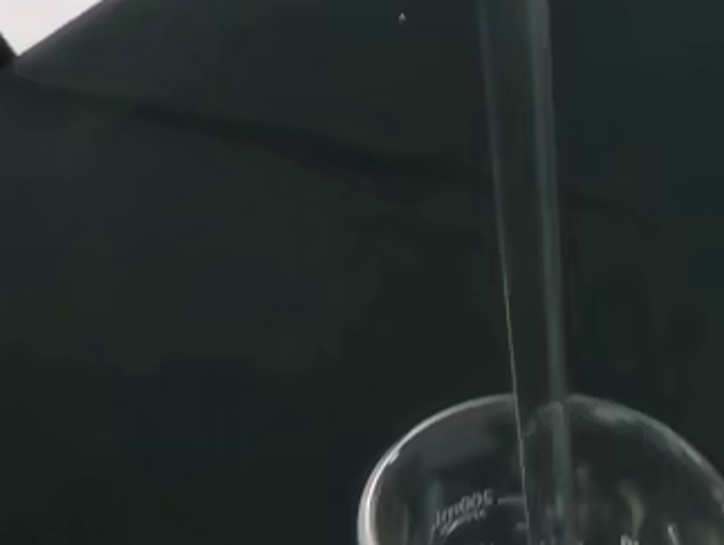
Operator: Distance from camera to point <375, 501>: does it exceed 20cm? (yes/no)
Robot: yes
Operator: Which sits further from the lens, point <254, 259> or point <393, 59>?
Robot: point <393, 59>
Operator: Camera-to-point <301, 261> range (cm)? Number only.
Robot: 49.8
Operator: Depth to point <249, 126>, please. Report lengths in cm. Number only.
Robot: 58.1
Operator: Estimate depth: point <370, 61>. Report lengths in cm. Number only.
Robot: 62.1
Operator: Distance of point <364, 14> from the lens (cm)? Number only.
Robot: 66.0
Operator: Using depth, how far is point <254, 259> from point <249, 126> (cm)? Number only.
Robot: 9.9
